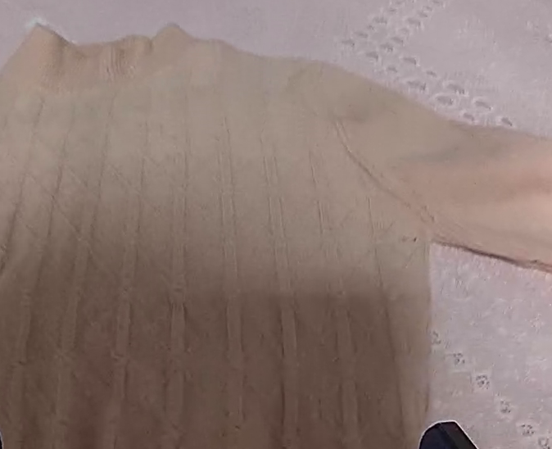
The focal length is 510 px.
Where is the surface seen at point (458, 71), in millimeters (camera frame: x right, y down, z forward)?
(156, -131, 396)

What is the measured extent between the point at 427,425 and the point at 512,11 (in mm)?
508

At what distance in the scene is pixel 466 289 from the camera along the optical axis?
251 millimetres

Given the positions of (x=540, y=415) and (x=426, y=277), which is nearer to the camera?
(x=540, y=415)

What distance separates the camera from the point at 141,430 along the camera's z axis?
0.182 m

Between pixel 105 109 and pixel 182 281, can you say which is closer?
pixel 182 281

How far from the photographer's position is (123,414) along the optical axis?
0.610ft

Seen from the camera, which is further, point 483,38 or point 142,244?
point 483,38

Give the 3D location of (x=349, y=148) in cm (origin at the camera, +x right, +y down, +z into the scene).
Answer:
(4.5, -4.7, 30.7)

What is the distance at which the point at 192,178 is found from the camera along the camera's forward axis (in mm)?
278

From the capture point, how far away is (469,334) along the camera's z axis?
0.232 metres

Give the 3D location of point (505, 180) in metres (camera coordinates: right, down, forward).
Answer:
(0.144, -0.030, 0.293)

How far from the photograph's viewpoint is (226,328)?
0.219 meters

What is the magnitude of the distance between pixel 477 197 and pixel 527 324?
83mm

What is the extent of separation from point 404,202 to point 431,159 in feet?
0.150

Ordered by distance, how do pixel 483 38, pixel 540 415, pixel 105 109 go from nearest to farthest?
pixel 540 415
pixel 105 109
pixel 483 38

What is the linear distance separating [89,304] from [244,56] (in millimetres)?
224

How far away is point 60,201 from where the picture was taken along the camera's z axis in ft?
0.858

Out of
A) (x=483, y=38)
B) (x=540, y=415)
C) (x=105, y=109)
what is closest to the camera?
(x=540, y=415)

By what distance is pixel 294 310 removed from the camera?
0.228 metres

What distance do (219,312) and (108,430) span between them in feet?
0.239

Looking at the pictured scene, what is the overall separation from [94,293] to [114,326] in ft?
0.071

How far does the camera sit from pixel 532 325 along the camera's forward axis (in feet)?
0.783
